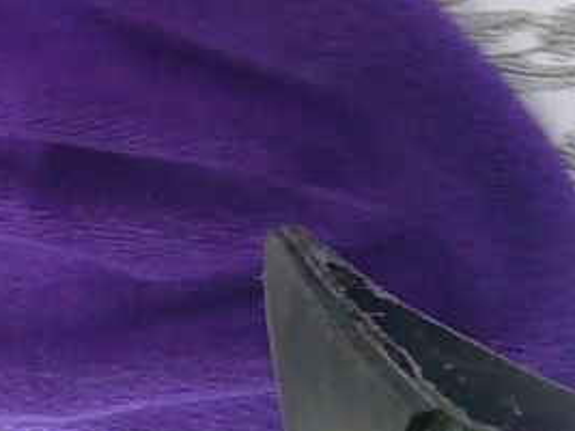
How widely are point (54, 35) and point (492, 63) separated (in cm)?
7.5

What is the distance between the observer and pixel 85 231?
0.174m

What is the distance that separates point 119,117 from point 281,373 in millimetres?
56

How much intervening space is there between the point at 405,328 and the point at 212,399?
0.294ft

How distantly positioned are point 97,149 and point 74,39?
0.81 inches

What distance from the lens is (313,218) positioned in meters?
0.164

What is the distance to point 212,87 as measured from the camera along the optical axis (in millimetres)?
160

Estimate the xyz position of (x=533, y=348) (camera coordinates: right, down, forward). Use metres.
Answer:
(0.038, 0.021, 0.162)

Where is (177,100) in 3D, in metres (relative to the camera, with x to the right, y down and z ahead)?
(-0.019, -0.020, 0.162)

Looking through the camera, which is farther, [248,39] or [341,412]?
[248,39]

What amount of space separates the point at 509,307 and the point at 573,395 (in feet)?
0.241

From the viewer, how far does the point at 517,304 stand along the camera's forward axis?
0.160m

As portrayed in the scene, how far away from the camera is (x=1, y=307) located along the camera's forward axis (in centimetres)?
19.1

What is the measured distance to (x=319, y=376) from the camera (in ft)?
0.362

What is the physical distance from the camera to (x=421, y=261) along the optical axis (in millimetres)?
162

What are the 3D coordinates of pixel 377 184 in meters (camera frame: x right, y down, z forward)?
(0.014, -0.005, 0.159)

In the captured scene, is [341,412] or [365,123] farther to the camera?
[365,123]

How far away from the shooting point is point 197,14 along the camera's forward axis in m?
0.155

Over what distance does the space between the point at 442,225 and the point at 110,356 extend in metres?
0.070

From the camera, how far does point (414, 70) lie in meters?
0.148
